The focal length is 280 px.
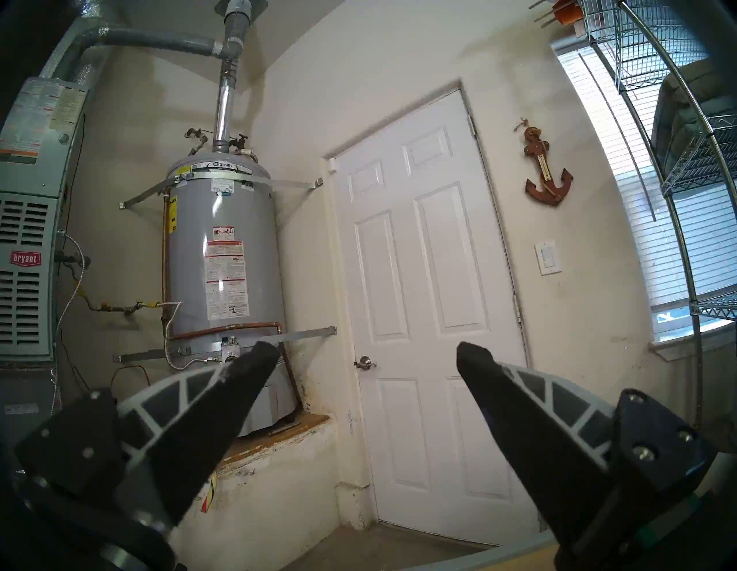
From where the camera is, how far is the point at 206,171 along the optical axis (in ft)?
4.474

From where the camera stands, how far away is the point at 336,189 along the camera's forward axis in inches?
62.70

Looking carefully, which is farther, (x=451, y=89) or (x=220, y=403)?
(x=451, y=89)

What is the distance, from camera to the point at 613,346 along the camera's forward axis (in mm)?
793

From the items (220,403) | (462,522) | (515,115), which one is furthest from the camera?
(462,522)

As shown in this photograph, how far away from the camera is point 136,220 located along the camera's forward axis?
1513mm

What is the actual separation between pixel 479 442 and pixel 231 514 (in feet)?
3.335

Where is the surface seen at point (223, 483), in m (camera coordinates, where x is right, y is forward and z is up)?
(-0.540, 0.931, -0.751)

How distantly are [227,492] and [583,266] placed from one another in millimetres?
1518

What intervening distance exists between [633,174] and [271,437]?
1.794 metres

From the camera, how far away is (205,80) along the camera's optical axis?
204.1 cm

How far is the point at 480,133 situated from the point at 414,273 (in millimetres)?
654

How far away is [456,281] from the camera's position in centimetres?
116.3

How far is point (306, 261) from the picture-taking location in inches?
65.36

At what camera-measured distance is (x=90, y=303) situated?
3.892 ft

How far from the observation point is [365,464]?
137.4cm

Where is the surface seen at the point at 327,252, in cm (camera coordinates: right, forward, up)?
(-21.8, 155.9, 17.6)

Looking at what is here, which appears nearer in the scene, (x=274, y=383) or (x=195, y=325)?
(x=195, y=325)

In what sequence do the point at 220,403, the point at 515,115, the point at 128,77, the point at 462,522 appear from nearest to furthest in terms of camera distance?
the point at 220,403, the point at 515,115, the point at 462,522, the point at 128,77

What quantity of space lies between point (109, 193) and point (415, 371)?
199.1 centimetres

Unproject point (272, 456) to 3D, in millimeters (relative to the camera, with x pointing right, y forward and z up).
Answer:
(-407, 1124, -738)

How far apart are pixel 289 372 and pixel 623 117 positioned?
1.854 metres
